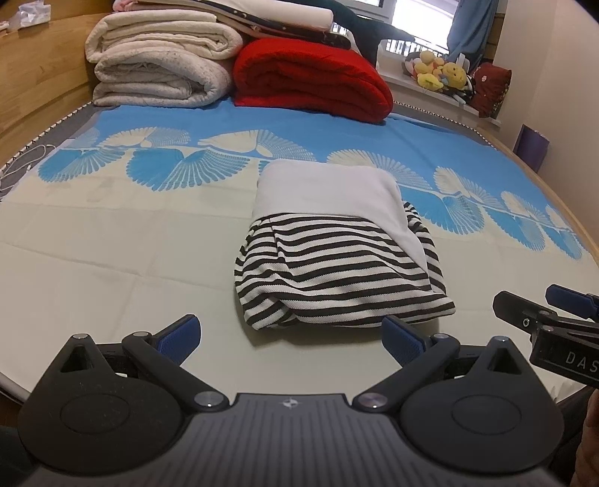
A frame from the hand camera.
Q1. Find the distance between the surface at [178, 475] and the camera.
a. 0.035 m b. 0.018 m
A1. a

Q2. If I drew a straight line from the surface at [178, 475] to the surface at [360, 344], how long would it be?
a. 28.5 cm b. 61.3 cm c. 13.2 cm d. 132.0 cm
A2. a

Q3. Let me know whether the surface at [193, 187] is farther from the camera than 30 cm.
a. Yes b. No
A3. a

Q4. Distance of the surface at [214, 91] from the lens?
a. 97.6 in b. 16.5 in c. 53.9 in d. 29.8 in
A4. d

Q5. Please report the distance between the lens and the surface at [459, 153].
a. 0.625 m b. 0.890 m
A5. b

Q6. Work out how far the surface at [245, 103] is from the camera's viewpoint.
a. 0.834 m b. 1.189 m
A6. a

